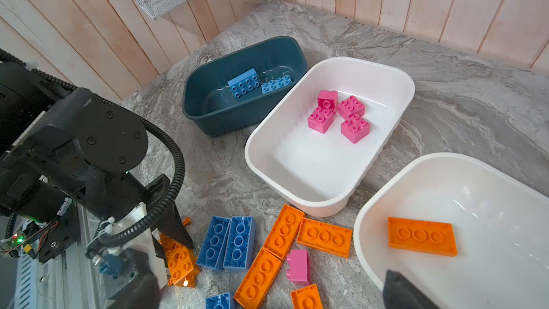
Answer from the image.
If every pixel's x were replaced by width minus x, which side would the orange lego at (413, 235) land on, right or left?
left
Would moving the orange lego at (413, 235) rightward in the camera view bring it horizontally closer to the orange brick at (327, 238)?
no
